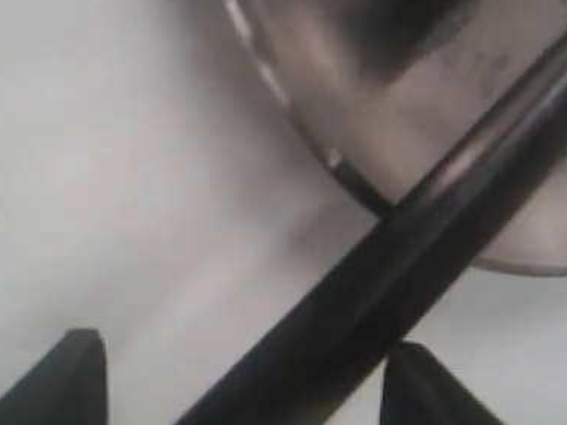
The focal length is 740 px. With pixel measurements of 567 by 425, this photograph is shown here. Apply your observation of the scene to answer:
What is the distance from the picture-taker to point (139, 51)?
11.0 centimetres

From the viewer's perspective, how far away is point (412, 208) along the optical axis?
0.122 m

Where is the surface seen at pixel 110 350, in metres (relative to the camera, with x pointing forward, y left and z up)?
(0.134, 0.031, -0.025)

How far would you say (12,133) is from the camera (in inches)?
4.17

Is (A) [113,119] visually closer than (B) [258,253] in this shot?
Yes

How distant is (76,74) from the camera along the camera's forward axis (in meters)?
0.107

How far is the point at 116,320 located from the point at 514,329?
116 millimetres

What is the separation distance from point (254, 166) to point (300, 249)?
24mm

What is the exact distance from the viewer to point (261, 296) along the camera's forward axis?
0.147 metres

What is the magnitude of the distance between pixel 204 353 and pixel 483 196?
62 millimetres

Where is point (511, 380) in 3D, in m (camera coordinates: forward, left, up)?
(0.213, -0.064, -0.048)

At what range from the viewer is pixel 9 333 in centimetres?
12.1

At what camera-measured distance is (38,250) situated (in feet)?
0.382

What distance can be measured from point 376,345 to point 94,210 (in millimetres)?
50

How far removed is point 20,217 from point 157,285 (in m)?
0.029

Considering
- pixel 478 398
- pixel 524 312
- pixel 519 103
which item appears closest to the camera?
pixel 478 398

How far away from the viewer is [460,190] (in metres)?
0.122

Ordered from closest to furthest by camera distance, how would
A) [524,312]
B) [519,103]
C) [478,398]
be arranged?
[478,398] → [519,103] → [524,312]

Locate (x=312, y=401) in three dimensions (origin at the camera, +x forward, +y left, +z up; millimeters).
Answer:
(117, -5, -30)

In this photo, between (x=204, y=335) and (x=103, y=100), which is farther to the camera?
(x=204, y=335)

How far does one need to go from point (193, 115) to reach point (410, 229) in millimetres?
40

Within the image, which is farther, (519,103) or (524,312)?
(524,312)

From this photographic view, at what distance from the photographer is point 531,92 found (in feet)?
0.413
